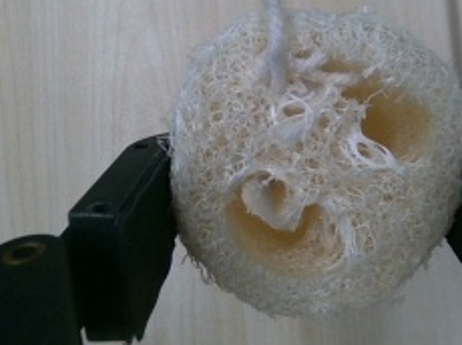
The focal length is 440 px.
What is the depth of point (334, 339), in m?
0.186
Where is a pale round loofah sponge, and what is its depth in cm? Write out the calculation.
Location: (320, 141)
Opposite edges: (284, 314), (346, 14)
Apparent size = √((346 - 284)² + (314 - 14)²) = 306 px
True size ≈ 5.1 cm
Distance from the camera = focal length × true size / apparent size = 440 × 5.1 / 306 = 7.3 cm
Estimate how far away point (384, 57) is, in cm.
6.9
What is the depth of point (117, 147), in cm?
19.2
